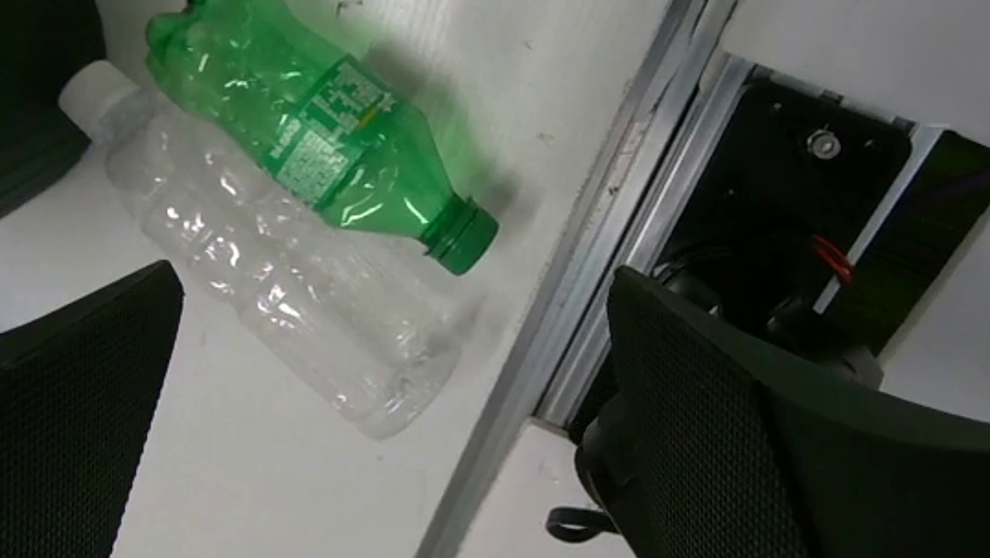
The width across the green bottle works out to 0.06 m.
The object referred to as the green bottle is roughly 0.16 m long.
The range from the camera to the green bottle is 0.27 m.
